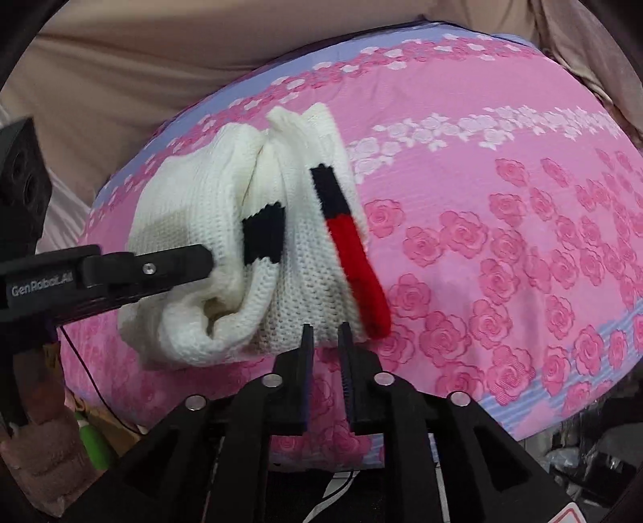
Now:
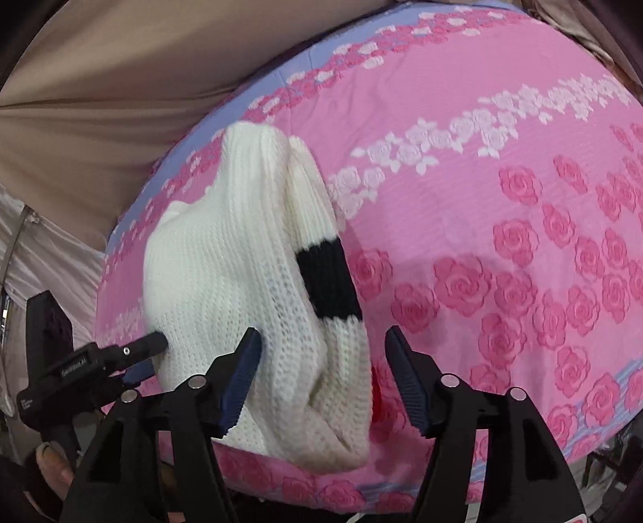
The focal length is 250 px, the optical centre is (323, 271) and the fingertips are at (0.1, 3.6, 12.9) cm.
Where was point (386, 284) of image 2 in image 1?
[399, 226]
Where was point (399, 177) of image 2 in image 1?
[413, 151]
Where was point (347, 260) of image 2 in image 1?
[363, 206]
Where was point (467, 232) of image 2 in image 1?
[468, 196]
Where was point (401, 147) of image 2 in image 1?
[416, 130]
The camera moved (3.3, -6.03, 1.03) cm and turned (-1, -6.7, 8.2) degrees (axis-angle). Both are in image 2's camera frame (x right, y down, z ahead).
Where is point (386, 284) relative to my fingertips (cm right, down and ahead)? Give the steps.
In image 1: (399, 226)
Lens distortion: small
Without the rotation = (399, 226) rotated by (1, 6.7, -8.2) degrees = (425, 206)
Parallax in y = 206 - 284 = -78 px
Pixels from centre = 206 - 271 = -65 px
Depth = (focal length * move down - pixels from centre * move ahead) / parallax = (250 * (-6.03) - (-65) * 1.03) / (-78) = (-1507.5 - (-66.95)) / (-78) = -1440.55 / (-78) = 18.5 cm
Right of the camera = (x - centre x) * depth / focal length = (386 - 323) * 18.5 / 250 = 4.7 cm
Down from the camera = (y - centre y) * depth / focal length = (284 - 271) * 18.5 / 250 = 1.0 cm
From the fingertips = (right, down, depth) - fingertips = (4.7, 1.0, 18.5) - (0.1, 3.6, 12.9) = (4.6, -2.6, 5.6) cm
If I closed now, would that point be between the fingertips? no
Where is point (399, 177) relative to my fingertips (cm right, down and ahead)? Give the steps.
In image 1: (413, 151)
Lens distortion: too large to triangulate
Depth ≈ 20.5 cm
Right of the camera ≈ 6.8 cm
Down from the camera ≈ -8.3 cm
From the fingertips = (right, down, depth) - fingertips = (6.8, -8.3, 20.5) - (0.1, 3.6, 12.9) = (6.7, -11.9, 7.6) cm
If I closed now, would that point be between the fingertips? no
